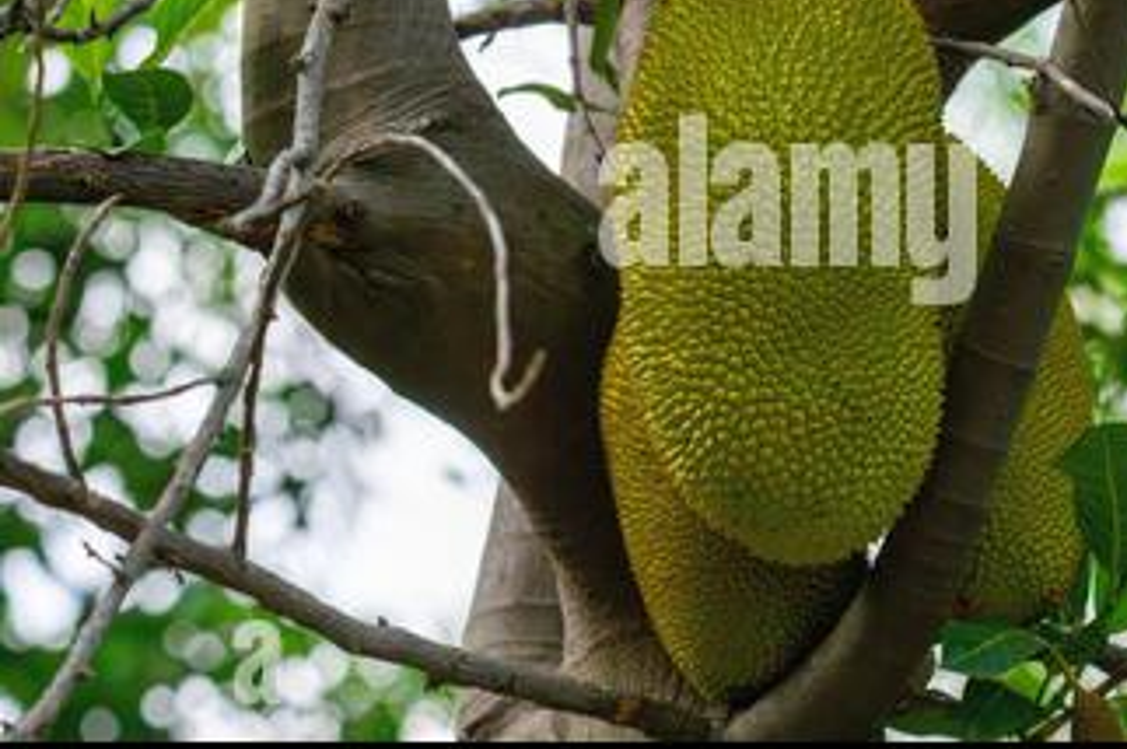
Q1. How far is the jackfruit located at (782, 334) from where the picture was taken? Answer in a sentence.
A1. The camera is 2.23 m from the jackfruit located at (782, 334).

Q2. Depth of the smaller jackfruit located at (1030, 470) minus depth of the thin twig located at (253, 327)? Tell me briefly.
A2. About 0.55 m further away.

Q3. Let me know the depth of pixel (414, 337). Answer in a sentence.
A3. It's about 2.32 m away.

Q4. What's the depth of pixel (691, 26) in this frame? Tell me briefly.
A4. Roughly 2.31 m.

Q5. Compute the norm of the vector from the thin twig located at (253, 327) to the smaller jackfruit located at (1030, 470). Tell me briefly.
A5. Around 0.71 m, point to point.

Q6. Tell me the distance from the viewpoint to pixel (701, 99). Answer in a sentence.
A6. It's roughly 2.26 m from the lens.

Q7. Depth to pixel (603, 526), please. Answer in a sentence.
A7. That's 2.43 m.

